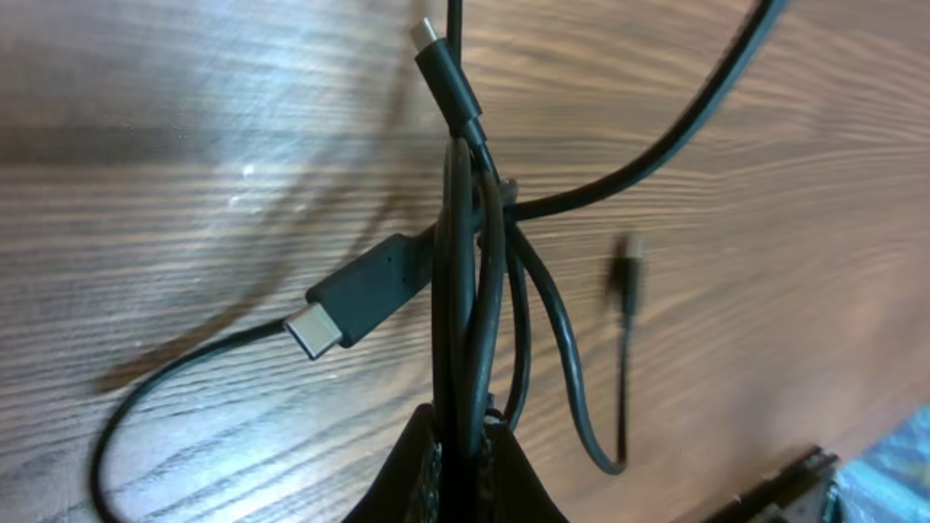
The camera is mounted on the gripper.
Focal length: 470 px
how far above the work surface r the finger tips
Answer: Around 3.6 in.
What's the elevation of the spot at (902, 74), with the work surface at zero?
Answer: Around 0.0 in.
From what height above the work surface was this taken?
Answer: Around 6.4 in.
